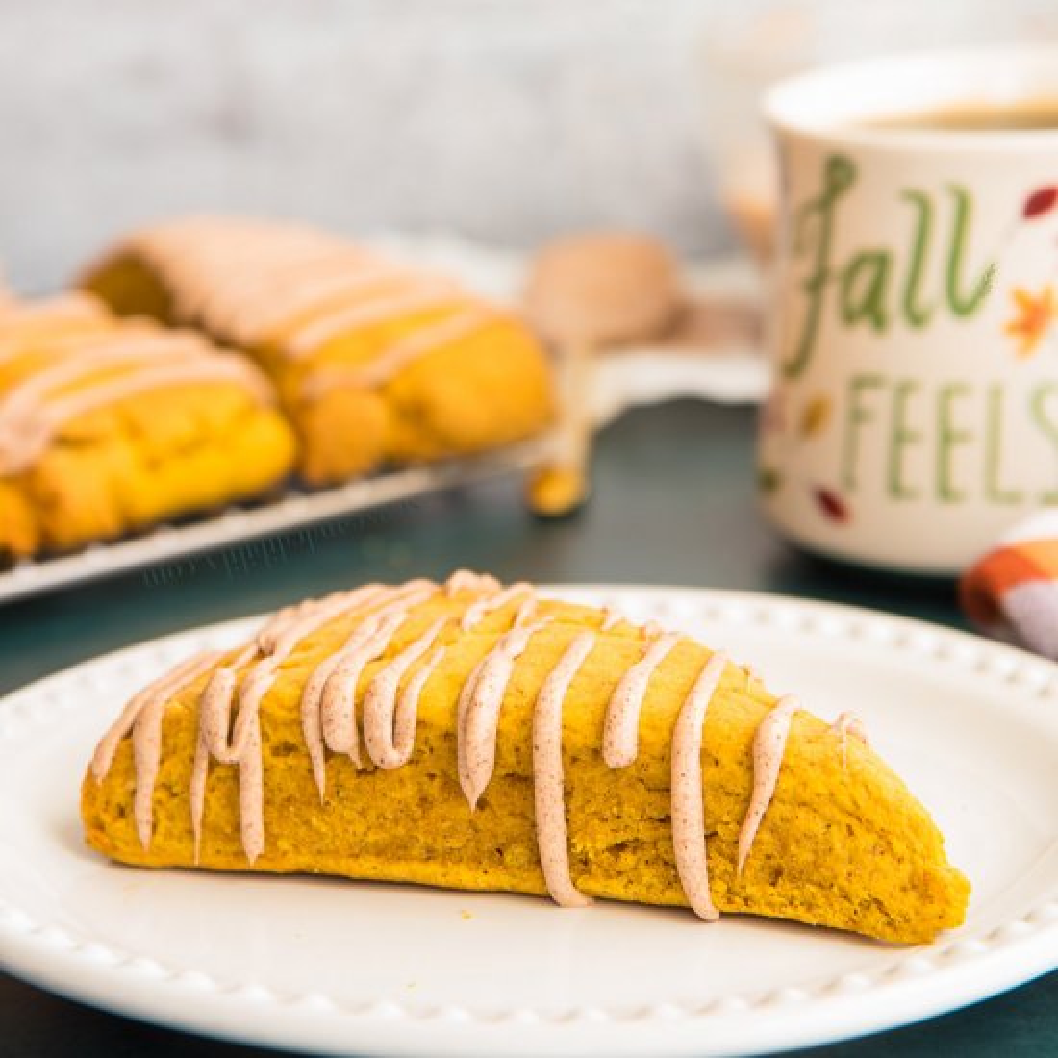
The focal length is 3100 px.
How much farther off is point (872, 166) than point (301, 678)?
About 0.094 m
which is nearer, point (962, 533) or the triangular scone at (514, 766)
The triangular scone at (514, 766)
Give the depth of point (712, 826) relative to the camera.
About 0.385 m
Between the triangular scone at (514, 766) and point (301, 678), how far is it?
About 0.031 m
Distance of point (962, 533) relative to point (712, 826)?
About 0.134 m
